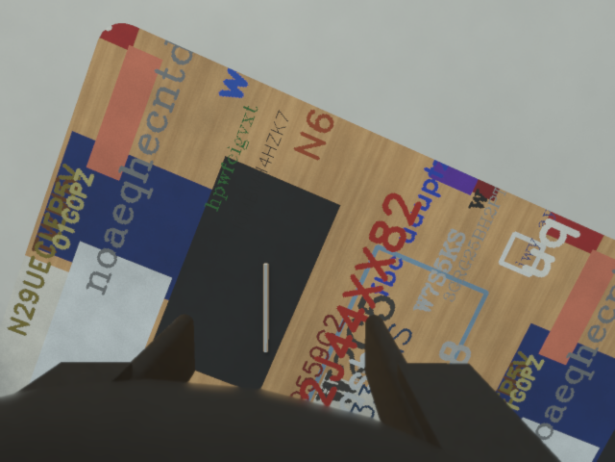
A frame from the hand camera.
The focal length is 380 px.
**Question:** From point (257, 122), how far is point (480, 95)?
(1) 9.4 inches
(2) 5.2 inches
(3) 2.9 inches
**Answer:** 2

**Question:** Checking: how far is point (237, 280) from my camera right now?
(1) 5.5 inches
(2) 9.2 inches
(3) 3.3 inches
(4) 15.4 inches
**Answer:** 2

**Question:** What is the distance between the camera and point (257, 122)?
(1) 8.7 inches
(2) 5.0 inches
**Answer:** 1

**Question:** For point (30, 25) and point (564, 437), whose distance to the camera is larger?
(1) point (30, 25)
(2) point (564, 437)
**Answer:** 2

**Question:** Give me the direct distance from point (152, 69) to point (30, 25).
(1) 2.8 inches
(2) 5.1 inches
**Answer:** 1

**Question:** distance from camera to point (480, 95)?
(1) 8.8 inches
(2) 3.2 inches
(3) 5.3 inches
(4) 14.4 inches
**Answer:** 1

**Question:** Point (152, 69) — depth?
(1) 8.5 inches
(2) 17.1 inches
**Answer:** 1

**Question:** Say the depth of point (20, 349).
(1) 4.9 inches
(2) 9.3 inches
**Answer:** 2

